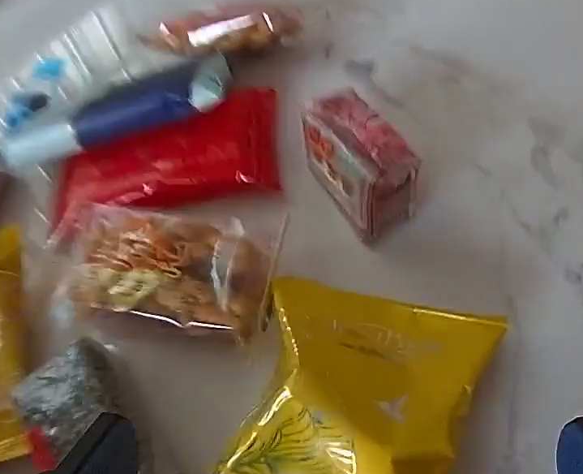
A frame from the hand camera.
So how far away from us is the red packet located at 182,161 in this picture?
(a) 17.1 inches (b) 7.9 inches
(b) 7.9 inches
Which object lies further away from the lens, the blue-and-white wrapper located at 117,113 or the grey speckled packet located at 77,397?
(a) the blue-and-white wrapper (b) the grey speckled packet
(a) the blue-and-white wrapper
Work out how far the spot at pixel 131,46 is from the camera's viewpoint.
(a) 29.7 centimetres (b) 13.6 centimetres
(a) 29.7 centimetres
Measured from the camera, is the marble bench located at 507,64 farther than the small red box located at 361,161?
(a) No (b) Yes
(b) Yes
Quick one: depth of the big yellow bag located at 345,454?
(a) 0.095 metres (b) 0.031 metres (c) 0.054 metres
(a) 0.095 metres
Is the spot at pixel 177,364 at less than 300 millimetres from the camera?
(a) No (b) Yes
(b) Yes
